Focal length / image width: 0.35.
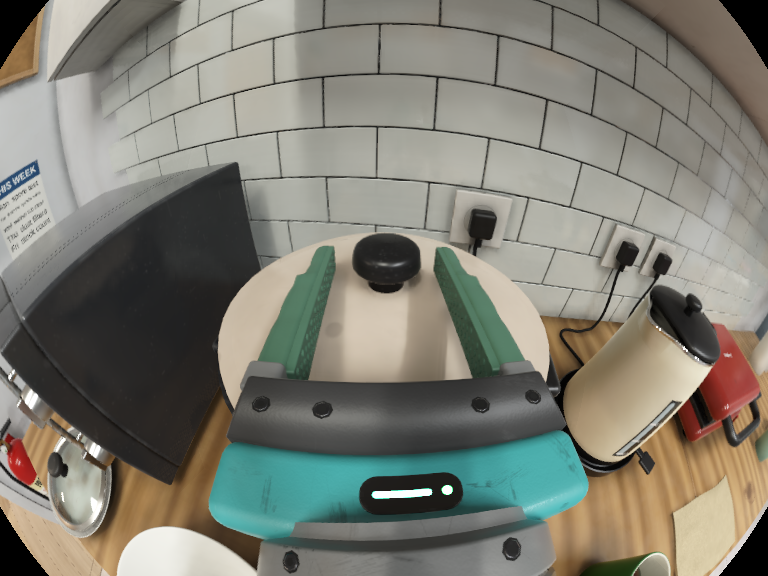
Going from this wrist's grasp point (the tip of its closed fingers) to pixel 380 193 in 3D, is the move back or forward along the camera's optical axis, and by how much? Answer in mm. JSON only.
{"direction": "forward", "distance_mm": 202}

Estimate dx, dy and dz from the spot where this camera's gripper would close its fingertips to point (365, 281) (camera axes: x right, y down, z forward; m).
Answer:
(-0.013, 0.015, 0.008)

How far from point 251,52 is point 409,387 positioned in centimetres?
45.2

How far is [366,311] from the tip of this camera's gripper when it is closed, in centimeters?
3.7

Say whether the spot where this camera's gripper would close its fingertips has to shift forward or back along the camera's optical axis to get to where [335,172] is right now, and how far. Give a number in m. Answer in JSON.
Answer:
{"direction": "forward", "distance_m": 0.189}

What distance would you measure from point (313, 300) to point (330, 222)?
32.5cm

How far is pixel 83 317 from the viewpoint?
0.368ft

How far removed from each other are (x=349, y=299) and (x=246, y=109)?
0.361m

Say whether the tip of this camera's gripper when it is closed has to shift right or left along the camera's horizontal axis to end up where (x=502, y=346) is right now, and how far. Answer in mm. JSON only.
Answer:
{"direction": "right", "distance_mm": 41}

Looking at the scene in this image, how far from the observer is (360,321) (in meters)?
0.148

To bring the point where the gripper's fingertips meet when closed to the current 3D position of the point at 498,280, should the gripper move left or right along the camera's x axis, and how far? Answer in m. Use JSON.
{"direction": "right", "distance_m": 0.097}

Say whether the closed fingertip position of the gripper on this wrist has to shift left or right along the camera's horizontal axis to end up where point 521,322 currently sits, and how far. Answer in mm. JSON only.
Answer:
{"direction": "right", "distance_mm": 97}

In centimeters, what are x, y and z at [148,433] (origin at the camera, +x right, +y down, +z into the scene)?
(-24.7, 15.3, 17.1)

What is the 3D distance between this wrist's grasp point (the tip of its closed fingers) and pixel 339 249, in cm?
7.0

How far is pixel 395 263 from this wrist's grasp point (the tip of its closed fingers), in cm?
2.4

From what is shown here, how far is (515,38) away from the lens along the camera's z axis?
200 mm

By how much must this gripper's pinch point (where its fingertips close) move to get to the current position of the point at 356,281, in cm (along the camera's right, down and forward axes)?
(-1.9, 1.5, 0.8)

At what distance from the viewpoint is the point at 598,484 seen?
0.660 ft

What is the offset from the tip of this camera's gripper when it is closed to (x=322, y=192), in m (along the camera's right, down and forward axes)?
(-0.094, -0.125, 0.211)

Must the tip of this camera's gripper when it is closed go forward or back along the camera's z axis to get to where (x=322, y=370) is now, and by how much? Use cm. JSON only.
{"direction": "back", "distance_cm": 3.8}
